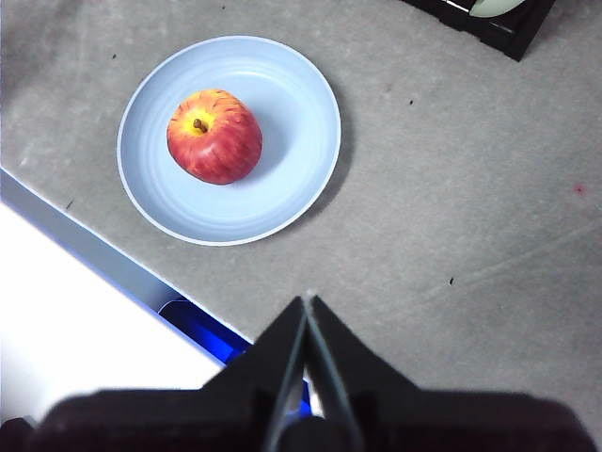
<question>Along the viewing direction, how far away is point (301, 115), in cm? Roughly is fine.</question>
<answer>It's roughly 39 centimetres from the lens.</answer>
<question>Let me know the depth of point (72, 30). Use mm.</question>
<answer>Close to 445 millimetres.</answer>
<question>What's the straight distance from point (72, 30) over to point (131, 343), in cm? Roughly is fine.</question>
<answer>~33 centimetres</answer>
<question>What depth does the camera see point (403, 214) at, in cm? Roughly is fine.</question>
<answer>Close to 36 centimetres.</answer>
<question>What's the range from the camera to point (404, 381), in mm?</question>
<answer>It's about 83 millimetres away.</answer>
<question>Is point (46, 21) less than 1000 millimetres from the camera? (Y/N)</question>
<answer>Y.</answer>
